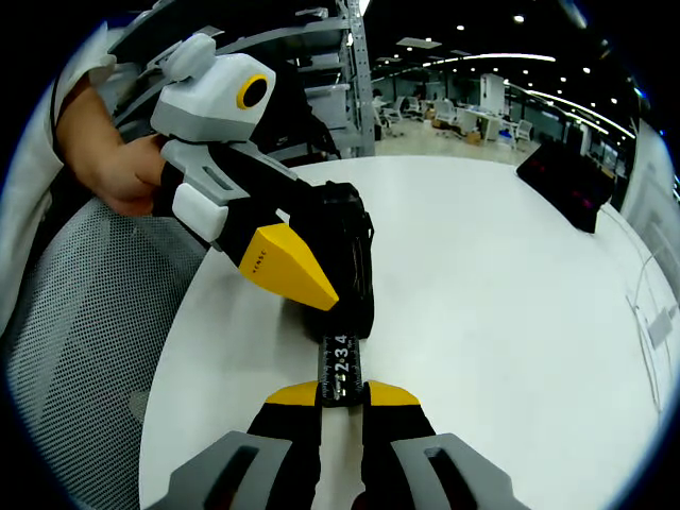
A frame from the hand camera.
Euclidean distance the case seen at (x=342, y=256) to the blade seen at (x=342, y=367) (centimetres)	6.2
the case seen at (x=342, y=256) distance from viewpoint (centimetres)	13.0
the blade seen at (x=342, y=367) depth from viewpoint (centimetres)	11.4
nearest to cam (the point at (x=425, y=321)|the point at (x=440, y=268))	point at (x=425, y=321)
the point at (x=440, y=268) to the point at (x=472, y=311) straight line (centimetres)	5.3
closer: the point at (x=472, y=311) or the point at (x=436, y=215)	point at (x=472, y=311)
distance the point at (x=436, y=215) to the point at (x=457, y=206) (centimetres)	4.5
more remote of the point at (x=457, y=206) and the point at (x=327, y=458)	point at (x=457, y=206)
